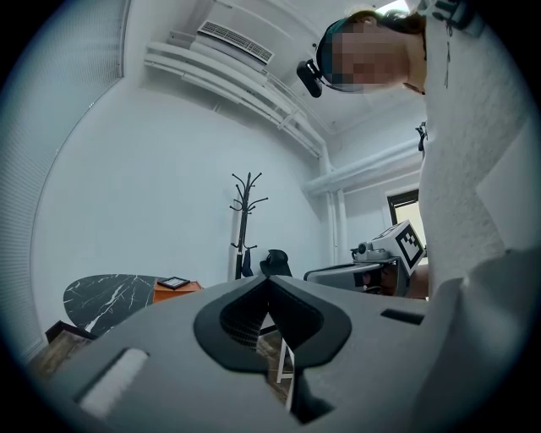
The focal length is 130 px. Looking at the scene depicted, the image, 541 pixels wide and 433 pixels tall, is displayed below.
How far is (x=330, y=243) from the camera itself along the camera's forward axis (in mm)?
1779

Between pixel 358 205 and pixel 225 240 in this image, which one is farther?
pixel 358 205

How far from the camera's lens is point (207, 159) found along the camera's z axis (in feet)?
4.01

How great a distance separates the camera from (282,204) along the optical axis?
1748 mm

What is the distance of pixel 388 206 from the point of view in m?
1.42

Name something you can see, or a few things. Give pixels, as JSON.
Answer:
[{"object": "wall-mounted air conditioner", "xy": [237, 41]}]

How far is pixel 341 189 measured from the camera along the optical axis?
187.5 cm

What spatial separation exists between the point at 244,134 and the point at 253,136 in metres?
0.14

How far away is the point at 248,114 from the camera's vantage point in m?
1.73

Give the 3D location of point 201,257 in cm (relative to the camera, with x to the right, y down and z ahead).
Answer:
(-59.6, 38.3, 101.6)

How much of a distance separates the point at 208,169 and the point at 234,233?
719 mm

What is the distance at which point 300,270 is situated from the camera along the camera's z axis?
1.70 metres

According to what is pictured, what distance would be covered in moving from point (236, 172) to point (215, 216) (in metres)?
0.57

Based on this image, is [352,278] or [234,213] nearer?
[352,278]

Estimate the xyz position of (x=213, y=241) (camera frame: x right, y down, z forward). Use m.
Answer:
(-0.516, 0.253, 1.110)

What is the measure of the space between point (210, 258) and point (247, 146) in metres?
1.43

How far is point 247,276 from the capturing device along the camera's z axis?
97.9cm
